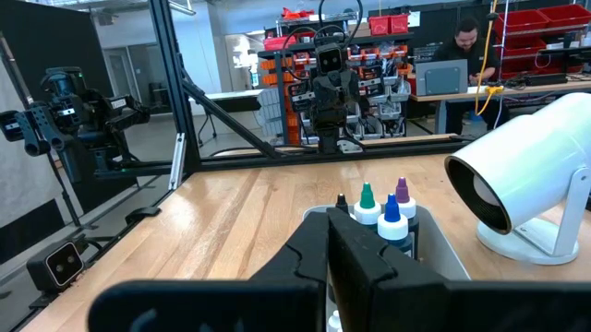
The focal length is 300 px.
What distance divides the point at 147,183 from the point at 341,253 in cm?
347.4

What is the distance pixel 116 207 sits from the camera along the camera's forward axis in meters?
2.67

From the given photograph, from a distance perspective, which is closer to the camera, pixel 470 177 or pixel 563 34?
pixel 470 177

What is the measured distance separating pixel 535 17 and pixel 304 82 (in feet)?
14.07

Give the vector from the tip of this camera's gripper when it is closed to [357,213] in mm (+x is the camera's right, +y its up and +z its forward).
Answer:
(50, -27, 199)

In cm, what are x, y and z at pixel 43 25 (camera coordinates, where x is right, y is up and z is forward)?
(-182.7, 103.3, 215.6)

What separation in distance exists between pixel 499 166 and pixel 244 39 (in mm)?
4632

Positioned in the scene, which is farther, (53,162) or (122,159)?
(53,162)

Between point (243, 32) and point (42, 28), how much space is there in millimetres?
2655

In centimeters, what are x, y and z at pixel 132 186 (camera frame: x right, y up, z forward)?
(-172.8, -18.7, 313.9)

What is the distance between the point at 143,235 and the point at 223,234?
13.9 cm

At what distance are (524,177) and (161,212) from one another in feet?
1.85

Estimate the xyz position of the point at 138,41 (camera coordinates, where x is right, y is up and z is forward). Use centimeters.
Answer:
(-229.9, 184.0, 430.9)

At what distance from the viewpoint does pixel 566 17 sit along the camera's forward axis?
11.469ft

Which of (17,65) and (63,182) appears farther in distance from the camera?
(63,182)

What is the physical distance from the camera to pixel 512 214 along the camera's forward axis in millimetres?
304

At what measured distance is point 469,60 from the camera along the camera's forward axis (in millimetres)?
2192

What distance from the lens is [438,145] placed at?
0.74m

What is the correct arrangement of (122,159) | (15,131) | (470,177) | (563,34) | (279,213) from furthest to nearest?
(563,34)
(122,159)
(15,131)
(279,213)
(470,177)

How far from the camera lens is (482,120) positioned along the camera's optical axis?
2164mm

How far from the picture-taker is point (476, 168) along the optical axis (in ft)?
1.04

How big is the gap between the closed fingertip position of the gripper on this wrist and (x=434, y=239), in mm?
247

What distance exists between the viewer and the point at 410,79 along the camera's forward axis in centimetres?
221.2

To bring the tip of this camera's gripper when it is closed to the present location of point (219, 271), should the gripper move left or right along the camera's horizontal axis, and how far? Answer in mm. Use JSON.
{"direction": "left", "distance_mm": 112}

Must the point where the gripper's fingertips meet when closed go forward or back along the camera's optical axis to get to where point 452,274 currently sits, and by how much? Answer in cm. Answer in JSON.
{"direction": "forward", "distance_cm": 14.6}

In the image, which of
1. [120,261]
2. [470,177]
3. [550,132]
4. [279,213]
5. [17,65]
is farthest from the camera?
[17,65]

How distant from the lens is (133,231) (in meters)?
0.51
